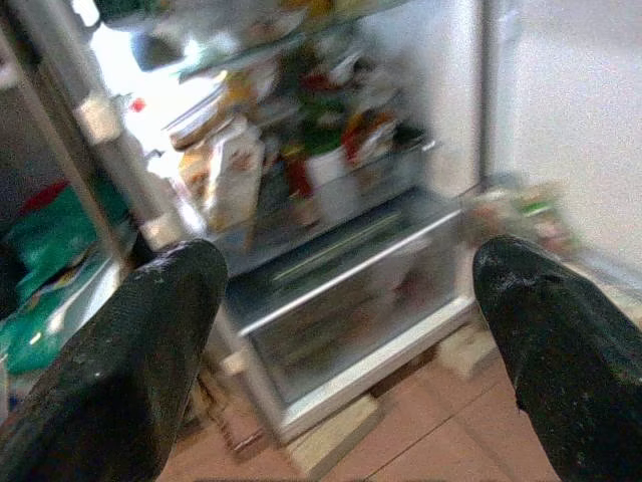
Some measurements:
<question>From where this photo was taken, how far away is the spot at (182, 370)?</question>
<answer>7.6 centimeters</answer>
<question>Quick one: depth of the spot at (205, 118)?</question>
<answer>65.3 centimeters</answer>
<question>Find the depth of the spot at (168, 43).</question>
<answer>58.7 centimeters</answer>
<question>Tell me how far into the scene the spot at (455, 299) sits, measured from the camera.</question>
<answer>98.6 centimeters</answer>
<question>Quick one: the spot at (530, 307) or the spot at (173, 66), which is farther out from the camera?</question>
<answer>The spot at (173, 66)</answer>
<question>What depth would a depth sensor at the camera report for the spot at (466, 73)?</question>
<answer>67.7 centimeters</answer>
